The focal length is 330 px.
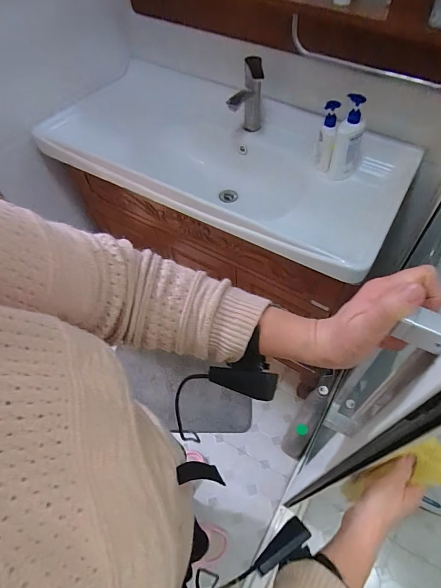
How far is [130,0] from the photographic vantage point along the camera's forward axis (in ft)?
3.608

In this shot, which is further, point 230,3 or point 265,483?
point 265,483

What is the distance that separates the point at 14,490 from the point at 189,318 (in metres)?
0.183

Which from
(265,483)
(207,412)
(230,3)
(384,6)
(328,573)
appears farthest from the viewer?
(207,412)

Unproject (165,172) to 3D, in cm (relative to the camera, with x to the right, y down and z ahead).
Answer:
(-17.2, -39.8, 118.6)

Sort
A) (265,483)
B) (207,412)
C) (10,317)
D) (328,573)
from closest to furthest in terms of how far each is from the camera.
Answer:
(10,317) → (328,573) → (265,483) → (207,412)

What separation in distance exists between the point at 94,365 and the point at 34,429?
0.206 feet

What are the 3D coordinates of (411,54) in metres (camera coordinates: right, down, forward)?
(0.420, -0.514, 0.734)

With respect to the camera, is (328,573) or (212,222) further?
(212,222)

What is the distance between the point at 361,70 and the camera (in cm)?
82.5

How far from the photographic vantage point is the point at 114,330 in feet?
1.088

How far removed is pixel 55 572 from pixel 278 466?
117.0 cm

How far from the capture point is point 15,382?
0.200m

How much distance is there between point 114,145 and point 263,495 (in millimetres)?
1313

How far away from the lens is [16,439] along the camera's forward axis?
18.8 cm

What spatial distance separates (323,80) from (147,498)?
3.347 ft

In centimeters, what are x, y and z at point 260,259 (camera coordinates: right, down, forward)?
(11.2, -8.6, 86.9)

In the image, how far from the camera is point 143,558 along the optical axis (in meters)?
0.201

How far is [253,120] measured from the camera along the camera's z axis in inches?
41.56

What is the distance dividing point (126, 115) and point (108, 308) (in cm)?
112.2

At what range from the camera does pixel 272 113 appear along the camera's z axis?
3.389ft

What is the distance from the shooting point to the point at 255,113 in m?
1.040

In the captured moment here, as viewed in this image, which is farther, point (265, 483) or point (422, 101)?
point (265, 483)
